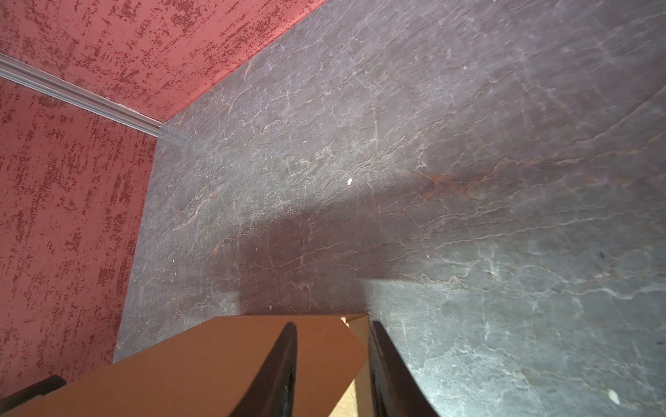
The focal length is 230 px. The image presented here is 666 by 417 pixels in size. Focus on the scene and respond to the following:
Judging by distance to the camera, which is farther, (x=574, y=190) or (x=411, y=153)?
(x=411, y=153)

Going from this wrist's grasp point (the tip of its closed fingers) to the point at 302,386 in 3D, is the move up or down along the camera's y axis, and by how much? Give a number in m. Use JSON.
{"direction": "down", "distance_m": 0.050}

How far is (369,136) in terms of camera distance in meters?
0.27

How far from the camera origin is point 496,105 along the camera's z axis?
199 mm

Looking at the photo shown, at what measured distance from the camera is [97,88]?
59.9 centimetres

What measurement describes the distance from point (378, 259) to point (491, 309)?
0.10m

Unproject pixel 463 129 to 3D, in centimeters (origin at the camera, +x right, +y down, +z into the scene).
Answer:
(12.1, -6.1, 21.0)

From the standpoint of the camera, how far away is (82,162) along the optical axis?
23.90 inches

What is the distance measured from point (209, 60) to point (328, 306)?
1.771ft

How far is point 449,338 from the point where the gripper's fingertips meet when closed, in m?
0.14

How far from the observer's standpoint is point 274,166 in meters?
0.36

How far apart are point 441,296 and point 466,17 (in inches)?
9.80

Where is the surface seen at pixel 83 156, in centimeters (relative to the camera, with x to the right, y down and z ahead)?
(-64.3, -11.3, 61.0)

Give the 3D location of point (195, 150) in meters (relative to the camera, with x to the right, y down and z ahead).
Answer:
(-0.302, -0.109, 0.528)

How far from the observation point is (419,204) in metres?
0.22

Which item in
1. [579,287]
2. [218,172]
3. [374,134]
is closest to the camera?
[579,287]

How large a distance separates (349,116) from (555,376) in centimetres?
27.5

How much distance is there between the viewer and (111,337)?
24.05 inches

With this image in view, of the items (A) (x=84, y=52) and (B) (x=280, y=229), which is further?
(A) (x=84, y=52)

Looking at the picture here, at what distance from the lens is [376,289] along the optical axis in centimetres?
22.8

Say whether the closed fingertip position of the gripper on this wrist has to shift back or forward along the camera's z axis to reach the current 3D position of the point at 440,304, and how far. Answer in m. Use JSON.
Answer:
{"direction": "forward", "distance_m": 0.100}

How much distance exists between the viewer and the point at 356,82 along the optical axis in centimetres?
29.5

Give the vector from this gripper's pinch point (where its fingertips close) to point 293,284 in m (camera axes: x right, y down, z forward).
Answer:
(-0.042, 0.044, 0.194)

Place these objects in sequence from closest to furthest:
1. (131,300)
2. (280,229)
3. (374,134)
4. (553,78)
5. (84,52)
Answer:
(553,78), (374,134), (280,229), (84,52), (131,300)

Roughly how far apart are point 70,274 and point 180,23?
0.61 m

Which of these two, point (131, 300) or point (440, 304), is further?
point (131, 300)

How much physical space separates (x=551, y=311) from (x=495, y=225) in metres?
0.06
